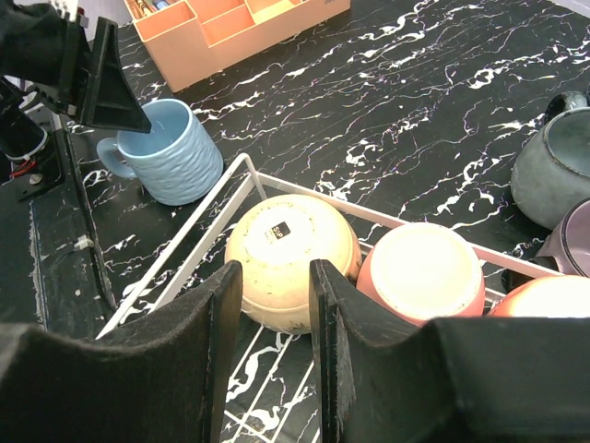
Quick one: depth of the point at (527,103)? 16.8 inches
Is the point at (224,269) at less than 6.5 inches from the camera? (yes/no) yes
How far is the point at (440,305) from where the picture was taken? 7.2 inches
